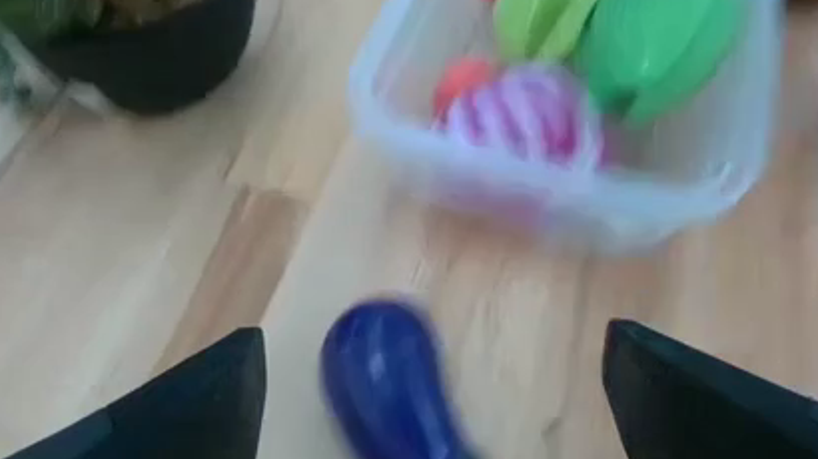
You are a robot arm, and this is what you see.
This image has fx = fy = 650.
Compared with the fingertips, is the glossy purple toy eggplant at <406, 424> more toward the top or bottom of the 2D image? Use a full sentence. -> The glossy purple toy eggplant at <406, 424> is closer to the bottom edge than the fingertips.
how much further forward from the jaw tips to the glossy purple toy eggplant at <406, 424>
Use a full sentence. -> Only counting the approach direction, the glossy purple toy eggplant at <406, 424> is forward of the fingertip plane by 44 mm.
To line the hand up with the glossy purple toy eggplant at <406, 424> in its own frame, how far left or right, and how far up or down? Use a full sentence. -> The in-plane displacement from the gripper axis to the glossy purple toy eggplant at <406, 424> amounts to 1 mm to the left and 46 mm down.
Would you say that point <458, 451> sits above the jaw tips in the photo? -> No.
